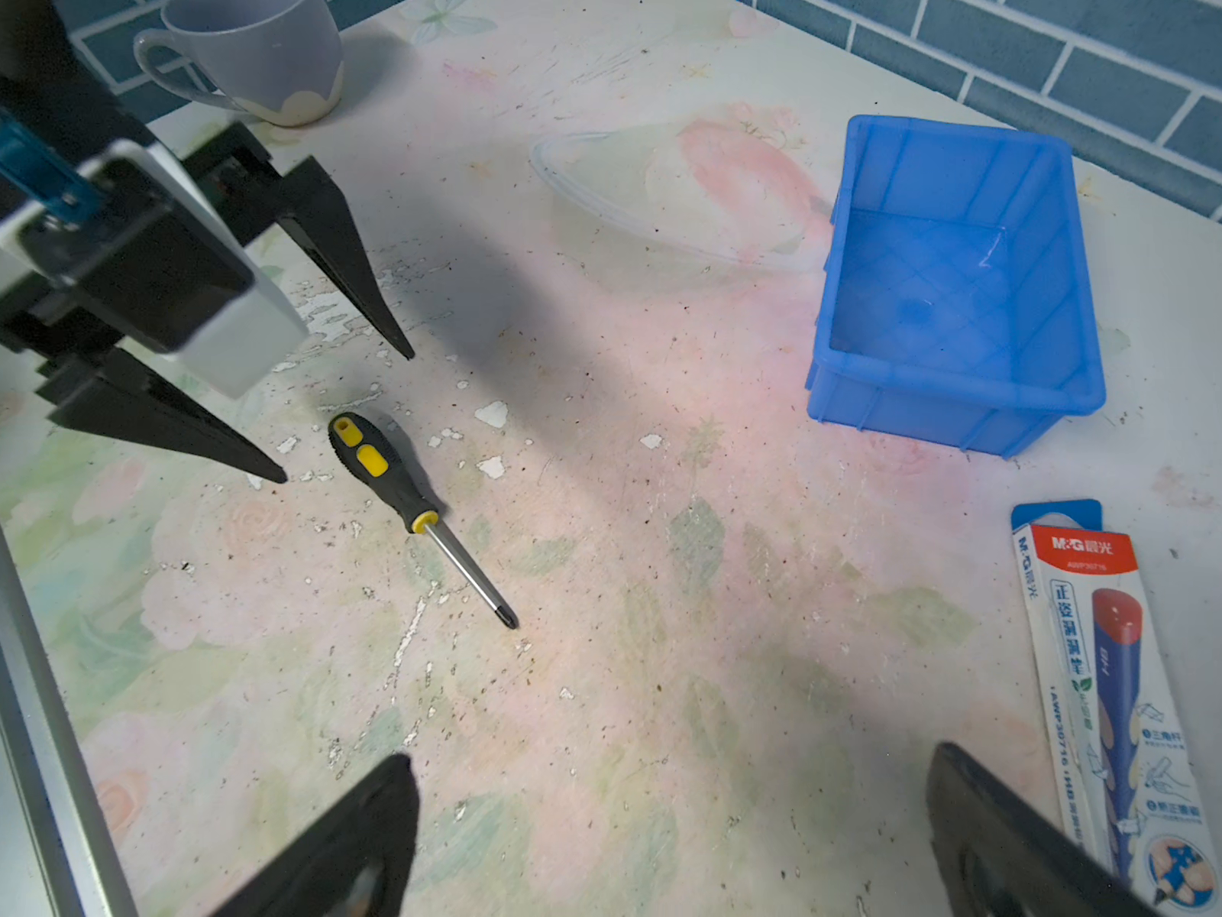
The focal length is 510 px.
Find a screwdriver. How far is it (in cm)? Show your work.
Pixel: (357, 441)
Edge pixels: (336, 415), (478, 592)
Size in the image = √((478 − 336)² + (592 − 415)²) = 227 px
Actual size ≈ 12.9 cm
Distance = focal length × actual size ÷ size in the image = 510 × 12.9 ÷ 227 = 29.0 cm
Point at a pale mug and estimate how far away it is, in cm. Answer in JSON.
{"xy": [266, 46], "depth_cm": 39.5}
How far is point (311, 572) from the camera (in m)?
0.281
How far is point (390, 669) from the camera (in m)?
0.257
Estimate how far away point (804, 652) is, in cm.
25.6
